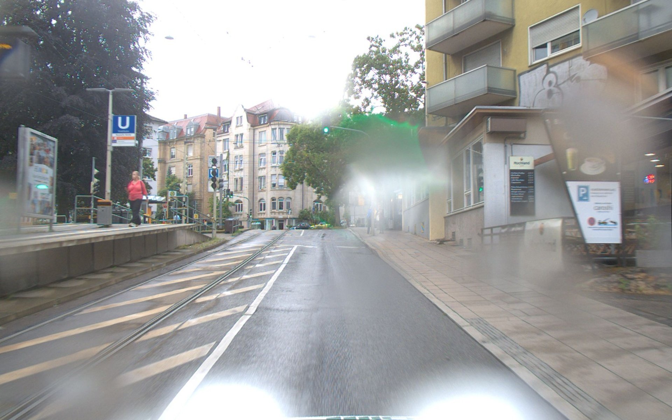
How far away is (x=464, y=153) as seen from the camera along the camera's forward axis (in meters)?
22.1

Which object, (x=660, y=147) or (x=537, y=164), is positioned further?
(x=537, y=164)

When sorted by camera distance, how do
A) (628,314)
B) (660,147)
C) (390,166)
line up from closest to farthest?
(628,314)
(660,147)
(390,166)

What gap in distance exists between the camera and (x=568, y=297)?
894 cm

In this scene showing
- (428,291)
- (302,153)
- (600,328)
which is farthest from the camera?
(302,153)

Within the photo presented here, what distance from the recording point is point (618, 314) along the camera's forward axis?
7.44 metres

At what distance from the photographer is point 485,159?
18490 mm

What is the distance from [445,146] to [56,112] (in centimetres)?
2634

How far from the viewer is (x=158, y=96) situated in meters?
42.6

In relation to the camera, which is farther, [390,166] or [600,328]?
[390,166]

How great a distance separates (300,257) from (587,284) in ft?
30.8

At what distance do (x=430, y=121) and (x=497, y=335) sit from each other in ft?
69.5

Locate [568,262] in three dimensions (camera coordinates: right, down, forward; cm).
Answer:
(439, 104, 1092)

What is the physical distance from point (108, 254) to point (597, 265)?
34.4 ft

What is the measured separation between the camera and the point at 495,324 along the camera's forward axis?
23.6 ft

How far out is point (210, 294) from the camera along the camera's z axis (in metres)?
9.45

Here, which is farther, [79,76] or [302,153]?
[302,153]

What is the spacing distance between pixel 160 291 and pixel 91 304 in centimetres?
149

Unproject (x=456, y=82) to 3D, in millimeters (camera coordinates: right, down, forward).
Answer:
(4758, -4899, 23318)

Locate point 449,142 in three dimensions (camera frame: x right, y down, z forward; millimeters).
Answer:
(4414, -2494, 23154)

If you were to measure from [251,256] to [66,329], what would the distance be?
1117 cm

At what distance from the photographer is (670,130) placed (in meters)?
13.1

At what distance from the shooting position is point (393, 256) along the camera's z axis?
60.3 feet
